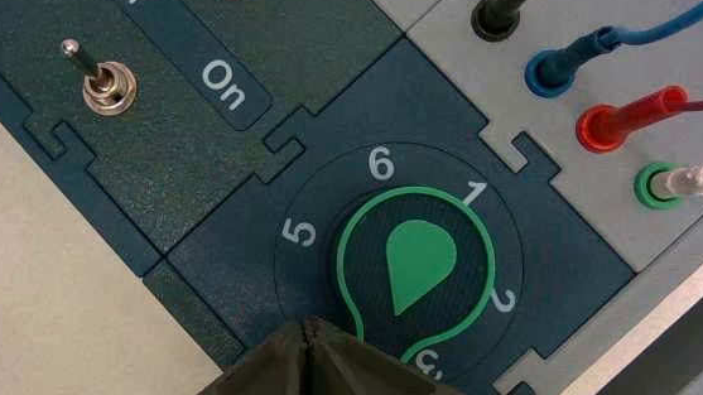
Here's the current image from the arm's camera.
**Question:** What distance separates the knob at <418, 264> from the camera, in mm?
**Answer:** Approximately 137 mm.

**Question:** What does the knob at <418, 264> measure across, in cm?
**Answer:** Around 4.1 cm, I'd say.

